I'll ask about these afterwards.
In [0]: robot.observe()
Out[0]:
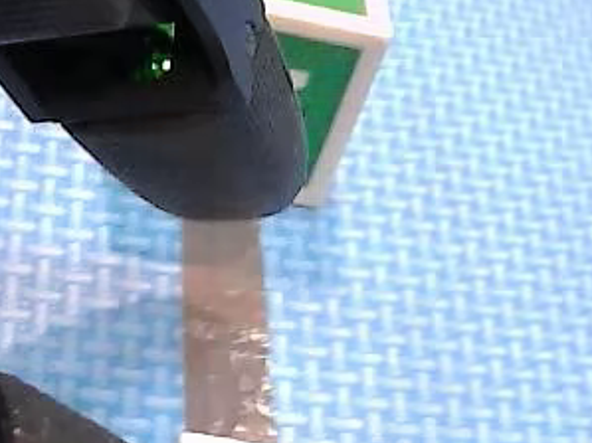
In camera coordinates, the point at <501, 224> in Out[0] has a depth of 0.207 m.
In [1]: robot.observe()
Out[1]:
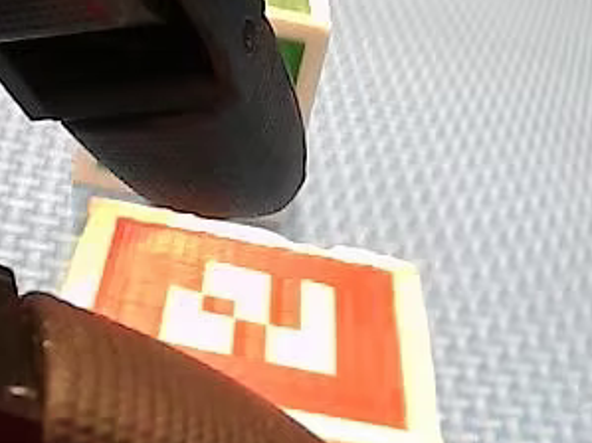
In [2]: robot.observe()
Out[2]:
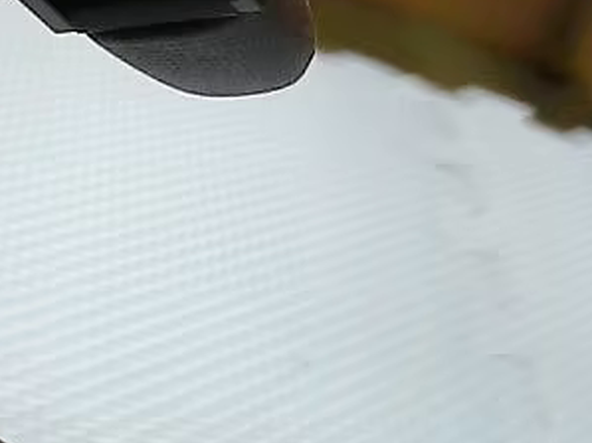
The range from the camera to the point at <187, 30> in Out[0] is 0.126 m.
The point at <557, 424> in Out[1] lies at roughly 0.172 m from the camera.
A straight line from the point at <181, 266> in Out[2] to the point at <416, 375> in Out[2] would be 0.070 m long.
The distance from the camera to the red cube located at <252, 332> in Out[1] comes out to 0.113 m.
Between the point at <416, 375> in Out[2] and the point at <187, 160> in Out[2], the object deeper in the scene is the point at <187, 160> in Out[2].
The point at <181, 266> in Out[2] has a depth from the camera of 0.359 m.
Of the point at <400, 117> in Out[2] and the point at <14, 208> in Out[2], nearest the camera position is the point at <14, 208> in Out[2].
